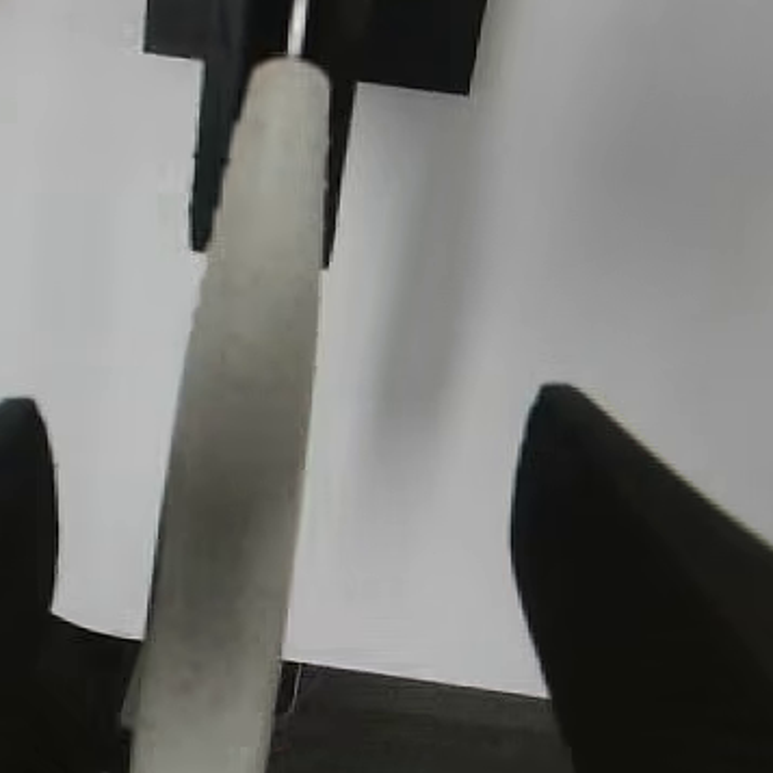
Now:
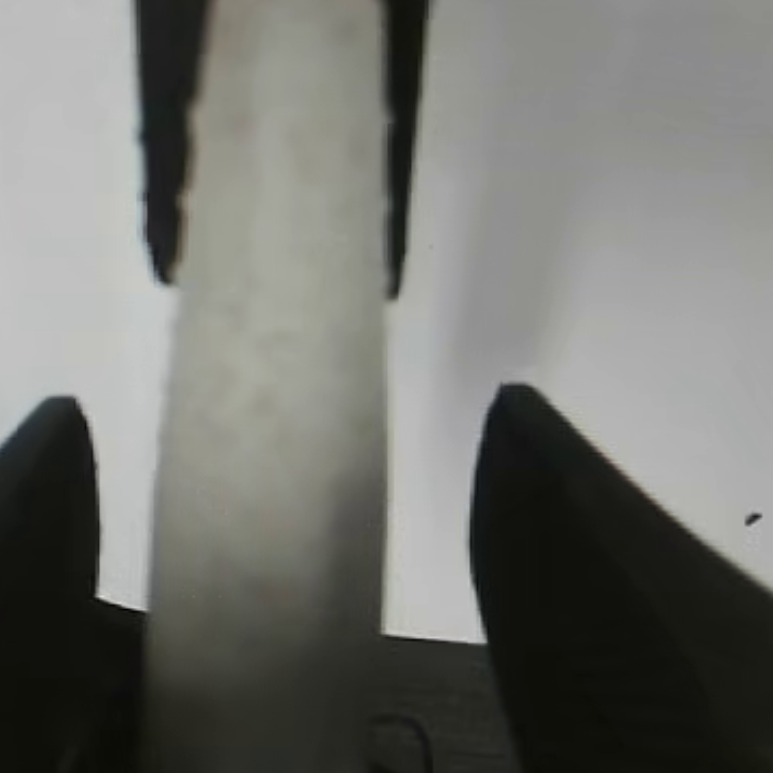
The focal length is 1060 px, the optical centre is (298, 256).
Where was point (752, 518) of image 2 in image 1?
hidden
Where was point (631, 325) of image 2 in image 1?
[514, 389]
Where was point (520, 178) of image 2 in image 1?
[432, 264]
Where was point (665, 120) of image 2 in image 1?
[540, 226]
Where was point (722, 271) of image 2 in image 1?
[583, 349]
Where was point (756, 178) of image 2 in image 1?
[607, 276]
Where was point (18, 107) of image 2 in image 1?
[51, 181]
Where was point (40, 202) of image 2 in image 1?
[58, 258]
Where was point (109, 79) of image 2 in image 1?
[125, 165]
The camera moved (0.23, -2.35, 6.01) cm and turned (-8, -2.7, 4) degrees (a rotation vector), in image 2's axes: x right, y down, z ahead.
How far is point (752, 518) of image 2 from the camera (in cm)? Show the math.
In image 1: hidden, so can't triangulate
Estimated depth: about 25.5 cm
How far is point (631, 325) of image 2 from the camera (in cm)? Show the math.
In image 1: (514, 389)
Lens distortion: small
With the camera's turn undone = (514, 389) rotated by (8, 2.7, -4) degrees = (569, 224)
Disparity in y = 224 - 325 = -101 px
Pixels from centre = 224 - 256 = -32 px
Depth = (focal length * move down - pixels from centre * move ahead) / disparity = (1060 * (-2.35) - (-32) * 6.01) / (-101) = (-2491 - (-192.32)) / (-101) = -2298.68 / (-101) = 22.8 cm
